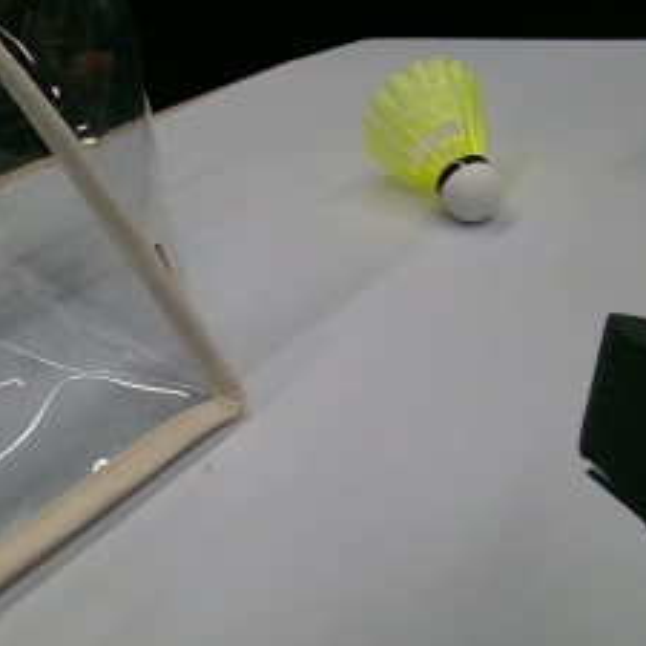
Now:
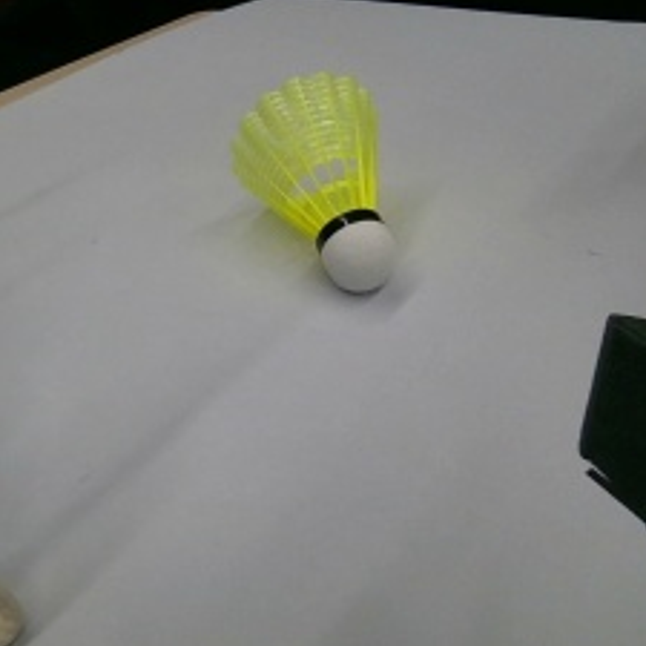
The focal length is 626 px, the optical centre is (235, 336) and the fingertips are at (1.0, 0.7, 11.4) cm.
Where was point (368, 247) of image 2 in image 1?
[481, 180]
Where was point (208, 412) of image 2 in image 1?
[356, 297]
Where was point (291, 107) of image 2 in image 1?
[414, 84]
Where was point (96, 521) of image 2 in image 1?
[283, 357]
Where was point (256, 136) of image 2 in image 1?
[385, 109]
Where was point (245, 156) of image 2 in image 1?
[375, 127]
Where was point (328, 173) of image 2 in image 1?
[446, 131]
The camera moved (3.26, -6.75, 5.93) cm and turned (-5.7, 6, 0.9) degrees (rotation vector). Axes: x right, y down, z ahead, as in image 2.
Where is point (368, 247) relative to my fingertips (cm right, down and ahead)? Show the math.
In image 1: (481, 180)
Lens distortion: small
Without the rotation = (481, 180) rotated by (5.7, -6, -0.9) degrees = (411, 115)
Shift in y = 115 - 247 = -132 px
Pixels from centre = 115 - 336 = -221 px
Depth = (focal length · move down - pixels from centre · move ahead) / shift = (626 · (-6.75) - (-221) · 5.93) / (-132) = (-4225.5 - (-1310.53)) / (-132) = -2914.97 / (-132) = 22.1 cm
Right of the camera = (x - centre x) · depth / focal length = (368 - 235) · 22.1 / 626 = 4.7 cm
Down from the camera = (y - centre y) · depth / focal length = (247 - 336) · 22.1 / 626 = -3.1 cm
Offset = (right, down, depth) - fingertips = (4.7, -3.1, 22.1) - (1.0, 0.7, 11.4) = (3.7, -3.8, 10.7) cm
Between the fingers? no
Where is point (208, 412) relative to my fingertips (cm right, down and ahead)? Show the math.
In image 1: (356, 297)
Lens distortion: small
Without the rotation = (356, 297) rotated by (5.7, -6, -0.9) degrees = (289, 233)
Shift in y = 233 - 412 = -179 px
Pixels from centre = 233 - 336 = -103 px
Depth = (focal length · move down - pixels from centre · move ahead) / shift = (626 · (-6.75) - (-103) · 5.93) / (-179) = (-4225.5 - (-610.79)) / (-179) = -3614.71 / (-179) = 20.2 cm
Right of the camera = (x - centre x) · depth / focal length = (208 - 235) · 20.2 / 626 = -0.9 cm
Down from the camera = (y - centre y) · depth / focal length = (412 - 336) · 20.2 / 626 = 2.5 cm
Offset = (right, down, depth) - fingertips = (-0.9, 2.5, 20.2) - (1.0, 0.7, 11.4) = (-1.9, 1.8, 8.8) cm
Between the fingers? no
